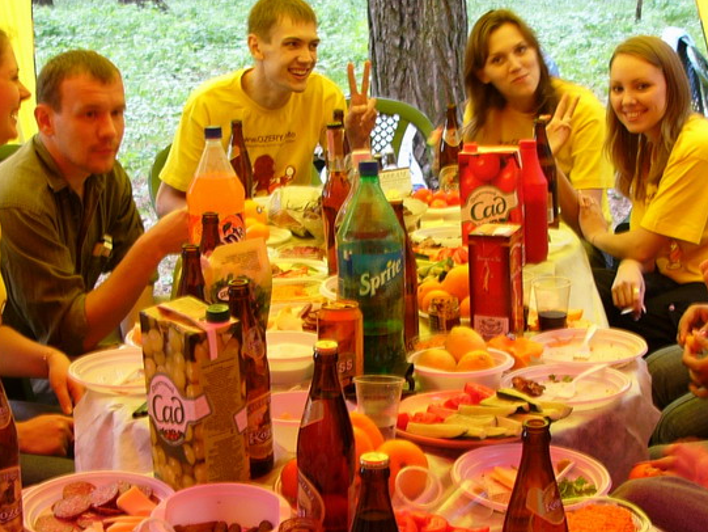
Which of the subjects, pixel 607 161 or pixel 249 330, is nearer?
pixel 249 330

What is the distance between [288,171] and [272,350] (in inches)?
99.1

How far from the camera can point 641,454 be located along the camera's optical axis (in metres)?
2.51

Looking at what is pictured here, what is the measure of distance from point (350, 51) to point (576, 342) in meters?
12.1

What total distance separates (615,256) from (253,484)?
2.79 m

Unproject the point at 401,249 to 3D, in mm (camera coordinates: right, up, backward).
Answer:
(108, 37, -2463)

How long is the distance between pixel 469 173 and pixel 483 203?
9.0 inches

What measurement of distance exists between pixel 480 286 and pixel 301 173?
2550 mm

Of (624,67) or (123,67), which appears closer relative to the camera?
(624,67)

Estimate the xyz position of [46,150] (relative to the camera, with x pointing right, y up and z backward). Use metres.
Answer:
(-0.98, 0.37, -3.56)

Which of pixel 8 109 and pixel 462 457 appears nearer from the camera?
pixel 462 457

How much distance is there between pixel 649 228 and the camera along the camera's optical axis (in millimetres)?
4148

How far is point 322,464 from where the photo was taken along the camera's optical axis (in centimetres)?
171

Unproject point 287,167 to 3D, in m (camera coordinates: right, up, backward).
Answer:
(-0.31, 0.46, -5.13)

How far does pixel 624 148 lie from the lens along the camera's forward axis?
4.41 metres

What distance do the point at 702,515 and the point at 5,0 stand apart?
18.7ft

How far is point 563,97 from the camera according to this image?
4977 millimetres

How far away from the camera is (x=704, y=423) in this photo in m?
3.42

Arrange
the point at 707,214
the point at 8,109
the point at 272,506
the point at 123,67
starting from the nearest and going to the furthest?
the point at 272,506, the point at 8,109, the point at 707,214, the point at 123,67

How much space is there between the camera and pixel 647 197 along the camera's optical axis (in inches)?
172

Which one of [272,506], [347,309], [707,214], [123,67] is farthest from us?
[123,67]

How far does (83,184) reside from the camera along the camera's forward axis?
3.69m

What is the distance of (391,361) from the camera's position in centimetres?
245
